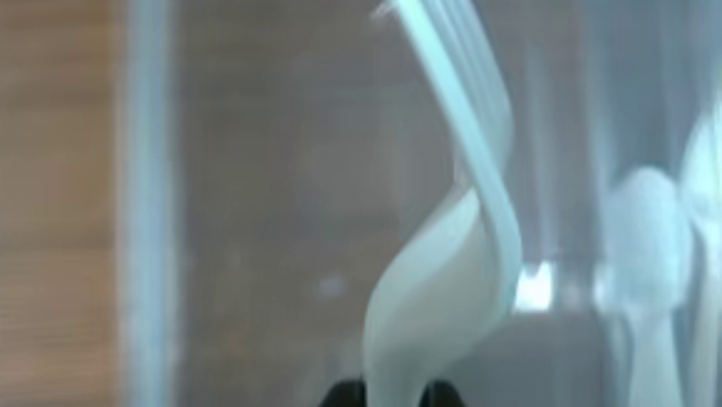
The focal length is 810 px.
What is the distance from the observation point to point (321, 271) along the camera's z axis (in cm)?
30.9

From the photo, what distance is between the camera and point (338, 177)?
313 mm

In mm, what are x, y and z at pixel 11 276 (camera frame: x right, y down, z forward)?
(-120, 25, 286)

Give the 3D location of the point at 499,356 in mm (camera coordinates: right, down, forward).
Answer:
(55, 59, 320)

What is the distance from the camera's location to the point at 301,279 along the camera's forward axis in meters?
0.307

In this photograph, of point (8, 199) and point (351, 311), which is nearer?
point (8, 199)

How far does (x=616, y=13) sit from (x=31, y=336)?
26.7 centimetres

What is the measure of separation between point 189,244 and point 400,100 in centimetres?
9.8

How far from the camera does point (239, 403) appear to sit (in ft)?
0.977

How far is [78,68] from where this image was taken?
0.297 m

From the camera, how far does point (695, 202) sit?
345 mm

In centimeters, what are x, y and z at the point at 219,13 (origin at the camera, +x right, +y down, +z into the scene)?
(-5.4, -7.3, 30.9)

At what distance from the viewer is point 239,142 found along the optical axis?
30.6cm

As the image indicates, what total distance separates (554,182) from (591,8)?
0.081m

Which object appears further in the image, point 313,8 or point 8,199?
point 313,8

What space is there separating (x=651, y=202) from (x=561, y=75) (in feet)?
0.217

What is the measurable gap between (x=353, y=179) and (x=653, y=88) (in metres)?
0.142

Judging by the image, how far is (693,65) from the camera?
0.352 m

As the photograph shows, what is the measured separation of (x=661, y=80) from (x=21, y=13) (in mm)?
263

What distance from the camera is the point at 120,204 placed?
29.6 cm
